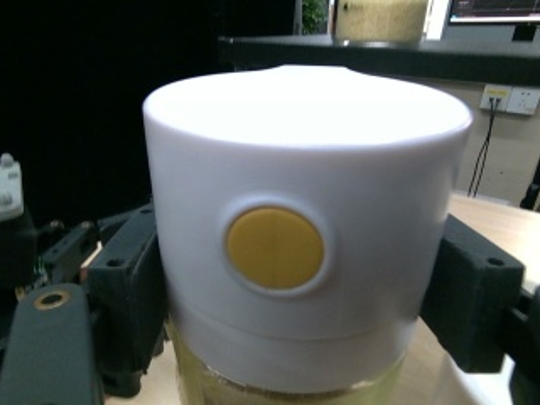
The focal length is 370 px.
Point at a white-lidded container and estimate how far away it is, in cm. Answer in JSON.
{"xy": [306, 154], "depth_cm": 5.1}
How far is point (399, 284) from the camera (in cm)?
6.5
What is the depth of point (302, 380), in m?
0.070
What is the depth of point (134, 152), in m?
1.457
